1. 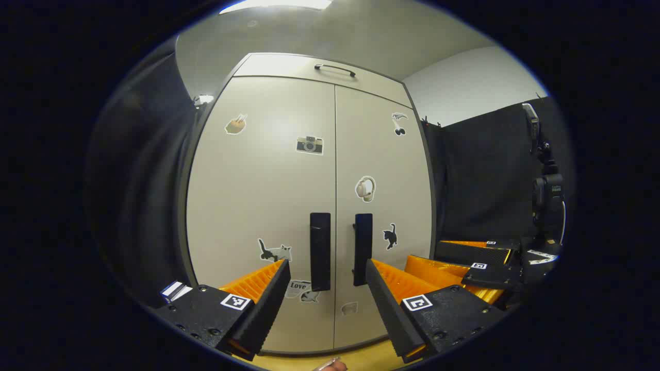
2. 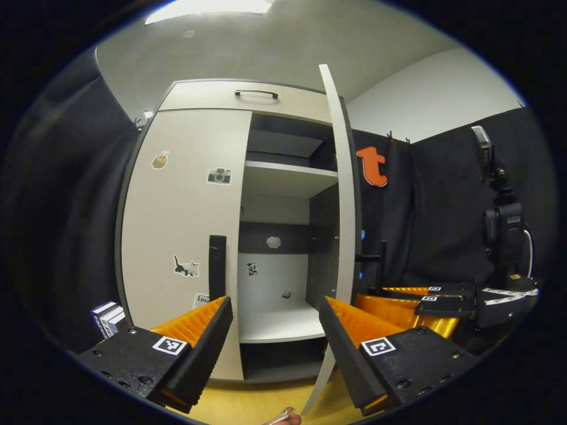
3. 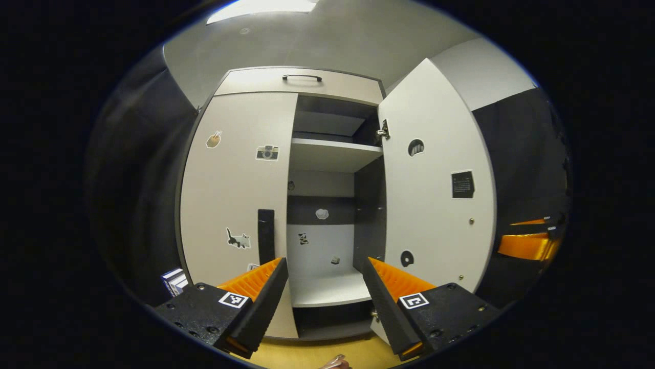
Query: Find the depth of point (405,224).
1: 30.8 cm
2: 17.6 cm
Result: 1: 30.8 cm
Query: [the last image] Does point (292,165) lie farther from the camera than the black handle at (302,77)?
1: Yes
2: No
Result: 1: Yes
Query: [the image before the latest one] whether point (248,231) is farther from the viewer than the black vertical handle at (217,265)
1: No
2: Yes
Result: 2: Yes
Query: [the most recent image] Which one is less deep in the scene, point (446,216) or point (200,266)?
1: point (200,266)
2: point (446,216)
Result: 2: point (446,216)
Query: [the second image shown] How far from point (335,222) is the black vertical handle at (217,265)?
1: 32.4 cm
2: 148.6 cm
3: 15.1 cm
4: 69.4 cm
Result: 1: 32.4 cm
